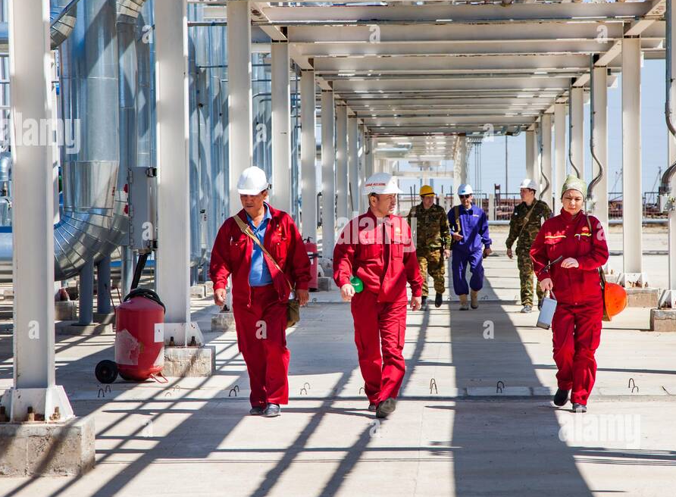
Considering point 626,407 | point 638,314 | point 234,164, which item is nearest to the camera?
point 626,407

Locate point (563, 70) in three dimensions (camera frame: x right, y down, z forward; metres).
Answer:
(4.31, -3.41, 20.83)

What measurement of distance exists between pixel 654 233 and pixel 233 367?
124 ft

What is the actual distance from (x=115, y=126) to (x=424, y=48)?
238 inches

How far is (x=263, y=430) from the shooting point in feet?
26.3

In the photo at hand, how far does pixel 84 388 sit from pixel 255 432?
8.66ft

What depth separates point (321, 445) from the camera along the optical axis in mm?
7447

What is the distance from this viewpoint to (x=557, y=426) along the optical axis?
7904mm

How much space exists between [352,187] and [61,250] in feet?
60.4

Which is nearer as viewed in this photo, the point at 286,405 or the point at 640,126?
the point at 286,405

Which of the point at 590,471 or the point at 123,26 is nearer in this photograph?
the point at 590,471

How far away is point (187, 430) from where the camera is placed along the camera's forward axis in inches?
317

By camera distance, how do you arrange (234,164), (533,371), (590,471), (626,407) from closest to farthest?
(590,471)
(626,407)
(533,371)
(234,164)

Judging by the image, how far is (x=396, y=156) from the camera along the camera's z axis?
6015cm

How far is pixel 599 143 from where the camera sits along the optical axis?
18515 mm

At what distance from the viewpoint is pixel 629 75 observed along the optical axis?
16436 mm

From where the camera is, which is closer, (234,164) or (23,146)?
(23,146)

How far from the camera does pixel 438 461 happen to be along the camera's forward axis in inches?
271

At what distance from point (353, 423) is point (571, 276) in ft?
6.66

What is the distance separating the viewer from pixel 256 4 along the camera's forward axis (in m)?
14.2

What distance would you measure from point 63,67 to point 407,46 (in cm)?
621

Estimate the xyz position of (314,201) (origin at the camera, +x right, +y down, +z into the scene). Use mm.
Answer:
(-441, -864, 20327)

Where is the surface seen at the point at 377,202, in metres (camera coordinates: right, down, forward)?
(0.32, -0.37, 8.81)
